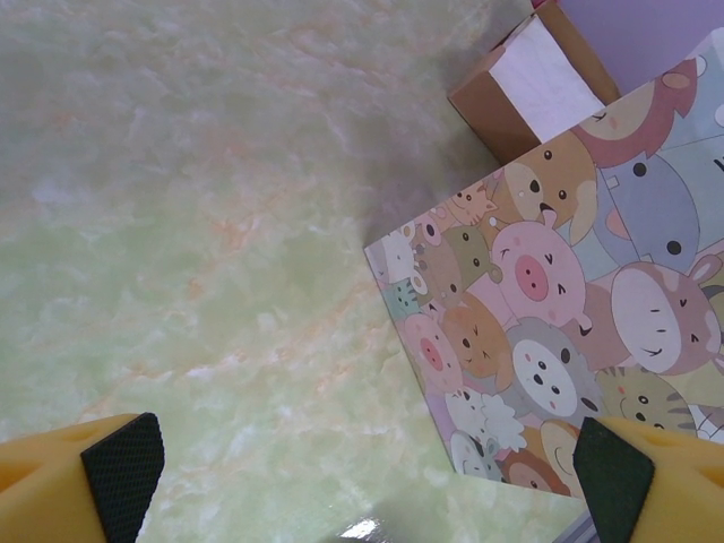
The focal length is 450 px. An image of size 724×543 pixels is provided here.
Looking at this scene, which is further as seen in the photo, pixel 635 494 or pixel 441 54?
pixel 441 54

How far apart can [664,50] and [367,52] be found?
41.7cm

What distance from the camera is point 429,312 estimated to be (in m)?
0.340

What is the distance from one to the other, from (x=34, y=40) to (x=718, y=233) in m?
0.413

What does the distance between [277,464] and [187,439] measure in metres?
0.065

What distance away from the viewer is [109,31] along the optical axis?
328 mm

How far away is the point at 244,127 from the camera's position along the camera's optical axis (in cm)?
36.3

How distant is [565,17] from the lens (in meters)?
0.559

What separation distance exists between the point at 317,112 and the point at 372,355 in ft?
0.728

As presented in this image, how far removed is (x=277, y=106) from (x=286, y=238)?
0.391 ft

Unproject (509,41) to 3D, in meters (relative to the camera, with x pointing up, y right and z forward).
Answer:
(0.275, 0.176, 0.527)

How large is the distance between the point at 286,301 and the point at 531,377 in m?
0.182

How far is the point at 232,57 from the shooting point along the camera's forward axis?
1.224 ft

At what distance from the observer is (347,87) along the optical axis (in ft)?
1.402

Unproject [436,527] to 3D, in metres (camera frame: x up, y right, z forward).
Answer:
(-0.209, 0.060, 0.359)

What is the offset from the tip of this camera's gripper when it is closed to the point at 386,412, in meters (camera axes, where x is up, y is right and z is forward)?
(-0.085, 0.019, 0.267)

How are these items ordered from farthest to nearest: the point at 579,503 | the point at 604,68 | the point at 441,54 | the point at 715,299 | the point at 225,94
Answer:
the point at 604,68 → the point at 441,54 → the point at 579,503 → the point at 225,94 → the point at 715,299

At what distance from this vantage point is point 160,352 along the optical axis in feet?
0.960

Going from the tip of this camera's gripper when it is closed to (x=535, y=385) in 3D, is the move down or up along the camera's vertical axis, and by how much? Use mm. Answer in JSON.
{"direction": "down", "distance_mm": 42}

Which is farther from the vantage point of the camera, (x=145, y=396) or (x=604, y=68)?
(x=604, y=68)

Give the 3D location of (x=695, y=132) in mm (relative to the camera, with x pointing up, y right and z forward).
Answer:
(55, 132, 174)

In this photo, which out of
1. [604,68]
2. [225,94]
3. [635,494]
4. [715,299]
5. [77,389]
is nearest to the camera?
[635,494]

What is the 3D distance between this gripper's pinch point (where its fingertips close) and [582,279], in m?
0.177

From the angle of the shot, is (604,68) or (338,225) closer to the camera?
(338,225)

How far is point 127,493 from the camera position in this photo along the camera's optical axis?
8.2cm

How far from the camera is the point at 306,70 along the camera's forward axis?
407 mm

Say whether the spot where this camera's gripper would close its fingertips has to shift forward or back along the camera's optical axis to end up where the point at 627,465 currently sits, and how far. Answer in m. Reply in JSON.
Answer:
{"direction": "back", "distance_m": 0.020}
